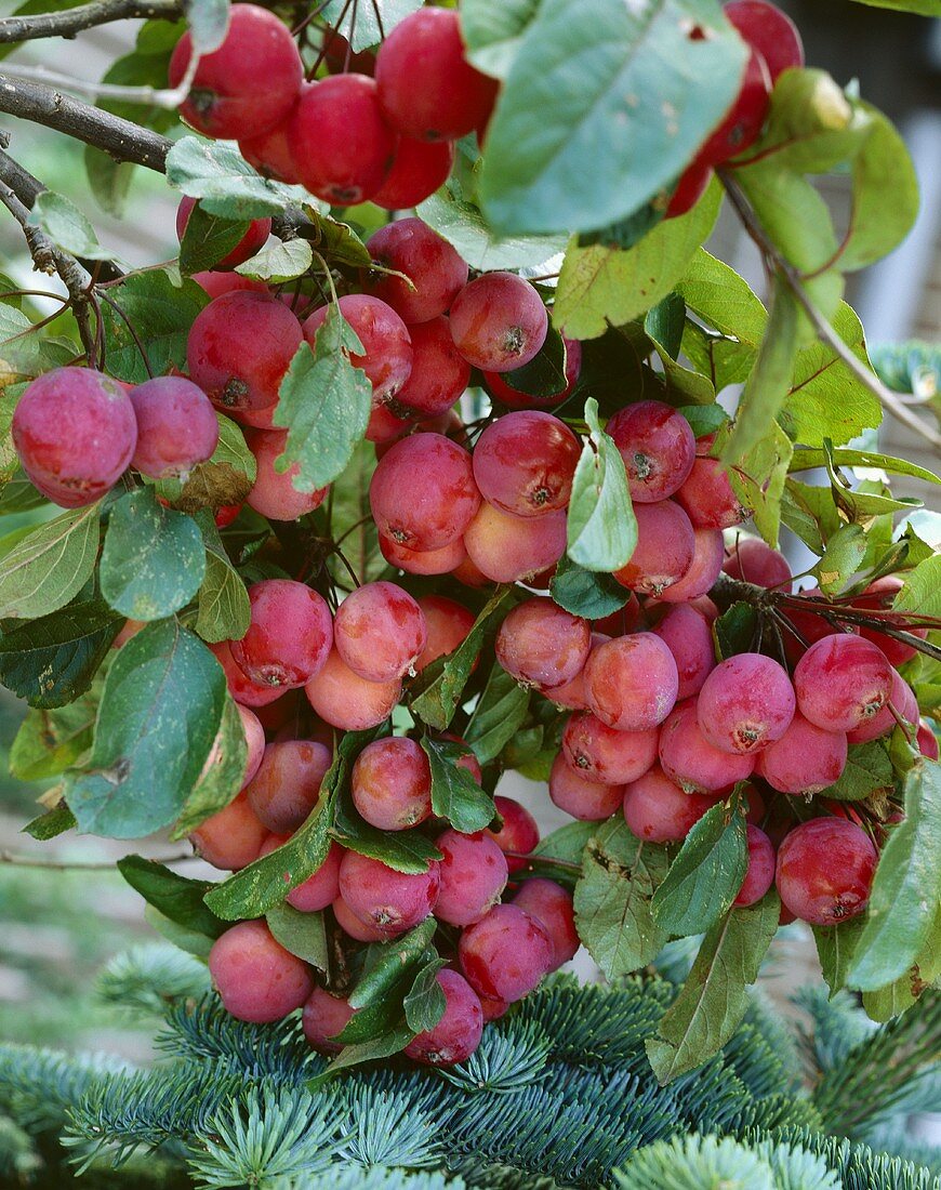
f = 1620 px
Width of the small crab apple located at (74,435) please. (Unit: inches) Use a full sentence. The width of the small crab apple located at (74,435) is 1.2 in.
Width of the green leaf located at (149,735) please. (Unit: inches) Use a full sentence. The width of the green leaf located at (149,735) is 1.2 in.
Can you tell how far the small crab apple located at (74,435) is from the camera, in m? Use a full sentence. The estimated depth of the small crab apple located at (74,435) from the camera is 0.392 m.
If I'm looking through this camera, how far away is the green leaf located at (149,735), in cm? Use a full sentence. The z-distance from the camera to the green leaf located at (149,735) is 41.2 cm.
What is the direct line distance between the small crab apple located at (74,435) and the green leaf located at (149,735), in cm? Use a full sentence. The segment joining the small crab apple located at (74,435) and the green leaf located at (149,735) has a length of 7.8 cm.
